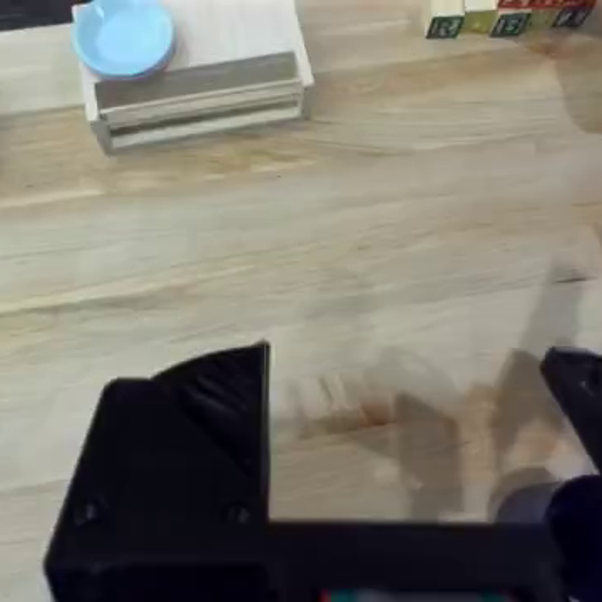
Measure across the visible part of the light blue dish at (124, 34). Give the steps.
True size: about 8.1 cm
Opposite edges: (72, 40), (174, 40)
Size in the image = 174 - 72 = 102 px
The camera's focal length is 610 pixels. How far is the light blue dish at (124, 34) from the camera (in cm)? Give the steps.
Depth = focal length * true size / size in the image = 610 * 8.1 / 102 = 48.4 cm
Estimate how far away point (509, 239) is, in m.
0.517
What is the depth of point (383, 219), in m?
0.521
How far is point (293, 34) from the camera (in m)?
0.508
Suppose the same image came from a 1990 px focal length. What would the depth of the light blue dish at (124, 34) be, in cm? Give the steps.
Depth = focal length * true size / size in the image = 1990 * 8.1 / 102 = 158.0 cm
